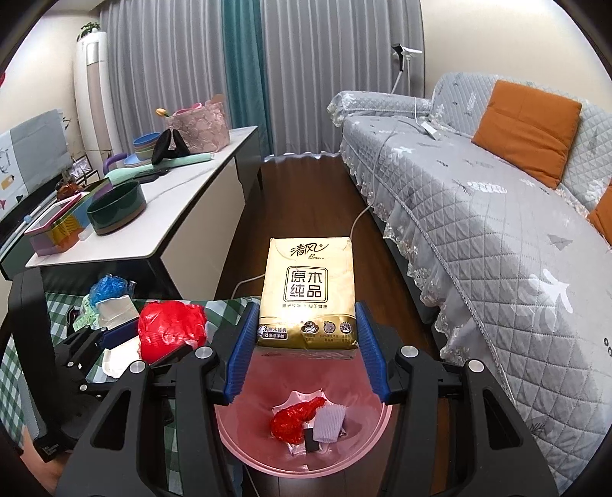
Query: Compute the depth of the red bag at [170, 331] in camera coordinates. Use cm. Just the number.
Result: 17.1
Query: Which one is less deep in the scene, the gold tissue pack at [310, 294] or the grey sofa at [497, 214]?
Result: gold tissue pack
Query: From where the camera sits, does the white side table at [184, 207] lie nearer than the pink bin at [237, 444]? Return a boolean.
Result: False
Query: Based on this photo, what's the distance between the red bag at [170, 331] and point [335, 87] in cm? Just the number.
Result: 208.8
